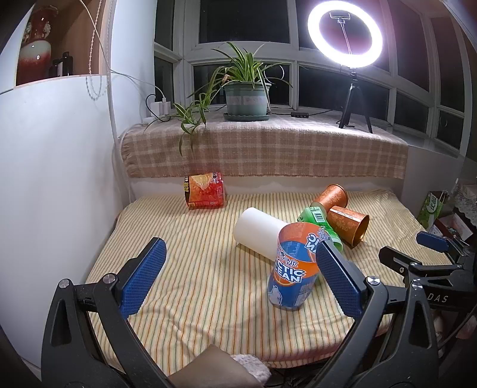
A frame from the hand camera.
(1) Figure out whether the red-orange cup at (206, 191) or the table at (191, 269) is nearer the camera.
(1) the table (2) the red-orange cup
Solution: (1) the table
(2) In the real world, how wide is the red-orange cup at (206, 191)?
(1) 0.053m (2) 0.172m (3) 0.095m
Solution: (3) 0.095m
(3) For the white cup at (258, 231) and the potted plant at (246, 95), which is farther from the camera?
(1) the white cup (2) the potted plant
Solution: (2) the potted plant
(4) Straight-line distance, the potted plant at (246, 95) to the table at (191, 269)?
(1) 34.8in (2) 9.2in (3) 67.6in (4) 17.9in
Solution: (4) 17.9in
